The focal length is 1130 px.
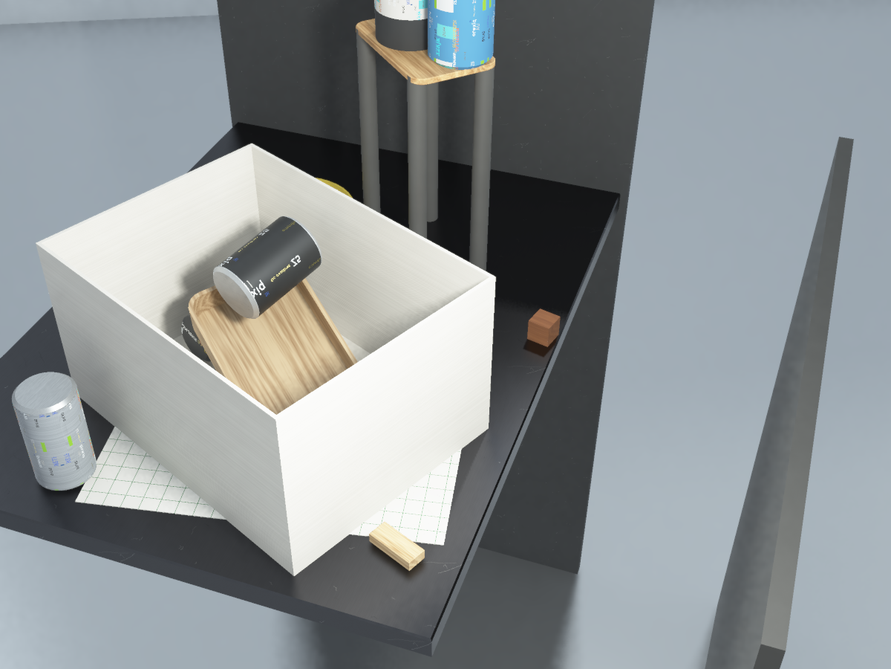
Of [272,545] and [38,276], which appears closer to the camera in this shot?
[272,545]

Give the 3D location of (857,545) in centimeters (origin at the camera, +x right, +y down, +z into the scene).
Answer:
(86.0, 44.0, 236.3)

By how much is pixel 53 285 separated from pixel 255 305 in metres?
0.221

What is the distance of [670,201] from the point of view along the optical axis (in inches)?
133.17

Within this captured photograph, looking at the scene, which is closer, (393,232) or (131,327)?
(131,327)

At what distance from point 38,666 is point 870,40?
3.627 meters

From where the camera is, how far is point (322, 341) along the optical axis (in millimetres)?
1351

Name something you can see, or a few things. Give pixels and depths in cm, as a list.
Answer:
- block (396, 545): 117.0 cm

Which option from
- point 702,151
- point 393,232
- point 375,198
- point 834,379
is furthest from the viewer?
point 702,151

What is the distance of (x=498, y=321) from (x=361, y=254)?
23.7 centimetres

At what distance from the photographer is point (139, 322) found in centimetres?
113.1

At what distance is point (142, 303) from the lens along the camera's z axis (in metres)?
1.377

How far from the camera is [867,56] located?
4.157 m

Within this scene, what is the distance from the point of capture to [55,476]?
1.224 meters

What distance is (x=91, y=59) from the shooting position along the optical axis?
407.3 cm

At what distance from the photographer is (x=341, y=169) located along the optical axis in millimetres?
1775

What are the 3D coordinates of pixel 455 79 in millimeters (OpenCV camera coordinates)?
(15, -383, 1706)

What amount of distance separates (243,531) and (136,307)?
339 millimetres
